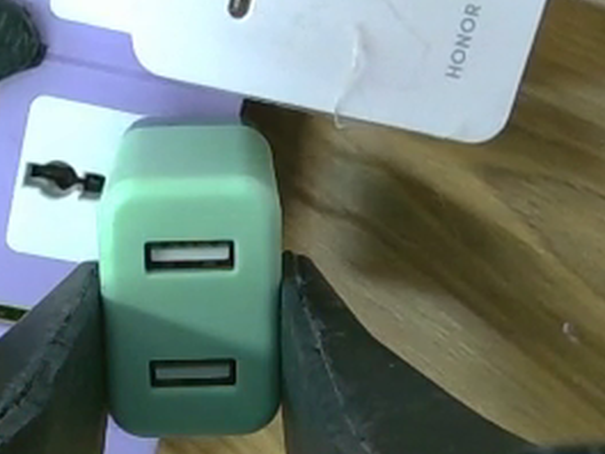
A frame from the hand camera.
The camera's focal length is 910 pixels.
Q: The surface at <535, 395> or the green USB plug at <191, 274>, which one's closer?
A: the green USB plug at <191, 274>
Q: Okay, the surface at <170, 331> versus the surface at <118, 14>: which one's closer to the camera?
A: the surface at <170, 331>
Q: Give the 3D distance separating the surface at <576, 111> and the green USB plug at <191, 274>.
A: 3.2 inches
Q: For this photo, is the surface at <574, 40> or the surface at <381, 30> closer to the camera?
A: the surface at <381, 30>
